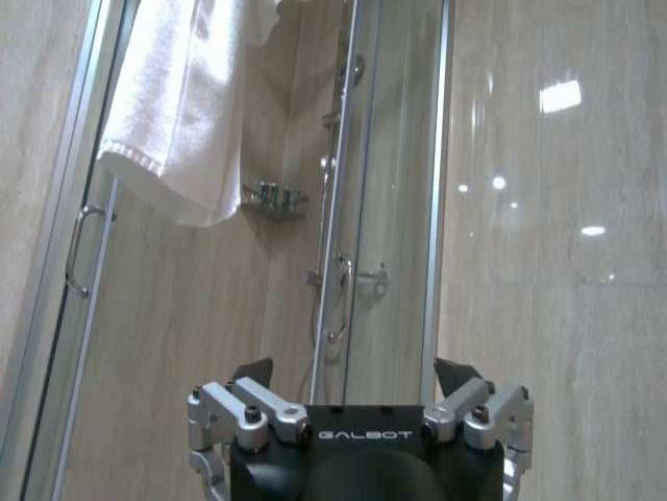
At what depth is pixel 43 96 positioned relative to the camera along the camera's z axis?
3.446 ft

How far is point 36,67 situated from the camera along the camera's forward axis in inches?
41.10

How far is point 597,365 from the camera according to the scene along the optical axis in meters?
0.78

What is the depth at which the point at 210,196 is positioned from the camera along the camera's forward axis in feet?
2.04

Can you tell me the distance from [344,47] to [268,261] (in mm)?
800

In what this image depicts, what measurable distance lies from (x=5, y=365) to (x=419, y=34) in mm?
1526

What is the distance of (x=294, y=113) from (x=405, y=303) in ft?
3.38

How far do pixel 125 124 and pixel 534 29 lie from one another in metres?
1.10

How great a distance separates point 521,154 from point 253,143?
1.14 metres

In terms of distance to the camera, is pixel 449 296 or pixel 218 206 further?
pixel 449 296

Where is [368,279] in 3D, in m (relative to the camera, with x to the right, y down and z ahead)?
(0.108, 0.060, 1.222)

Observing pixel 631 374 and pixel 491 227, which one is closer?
pixel 631 374

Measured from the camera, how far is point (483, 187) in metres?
1.02

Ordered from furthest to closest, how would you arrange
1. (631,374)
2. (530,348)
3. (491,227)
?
(491,227) > (530,348) > (631,374)

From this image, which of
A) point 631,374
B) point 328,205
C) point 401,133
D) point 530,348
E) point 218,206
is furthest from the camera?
point 328,205

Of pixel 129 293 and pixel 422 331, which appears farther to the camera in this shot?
pixel 129 293

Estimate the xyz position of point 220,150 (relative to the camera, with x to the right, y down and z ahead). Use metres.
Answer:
(-0.218, -0.147, 0.625)

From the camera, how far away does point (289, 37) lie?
5.873ft

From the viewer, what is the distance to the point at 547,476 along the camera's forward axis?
80.3cm

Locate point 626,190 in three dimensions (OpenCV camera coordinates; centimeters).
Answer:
(69.1, -11.9, 80.9)

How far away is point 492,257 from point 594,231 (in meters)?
0.24

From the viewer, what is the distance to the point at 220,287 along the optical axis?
4.811 ft

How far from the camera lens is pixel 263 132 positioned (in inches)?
64.96
